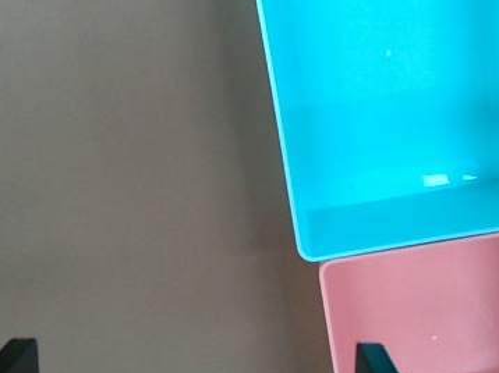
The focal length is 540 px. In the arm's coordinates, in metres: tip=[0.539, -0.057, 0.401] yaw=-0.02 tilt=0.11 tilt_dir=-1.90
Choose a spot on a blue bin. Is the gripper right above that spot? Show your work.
Blue bin: pixel (409, 46)
Where the gripper would land: (235, 131)
Gap right in the picture ~ 0.171 m
Gap up in the picture ~ 0.083 m
Picture right, in the arm's axes = (cos(yaw), sin(yaw)) = (cos(-0.02), sin(-0.02)) = (1.000, -0.020)
Picture up, in the arm's axes = (-sin(yaw), cos(yaw)) = (0.020, 1.000)
Move = gap right * picture right + gap up * picture up = 0.171 * (1.000, -0.020) + 0.083 * (0.020, 1.000) = (0.173, 0.080) m
Goal = tip + move = (0.539, -0.057) + (0.173, 0.080) = (0.712, 0.023) m
Length of the move = sqrt(0.173**2 + 0.080**2) = 0.191 m
Lined up (within 0.02 m)? 0.191 >= 0.02, so no
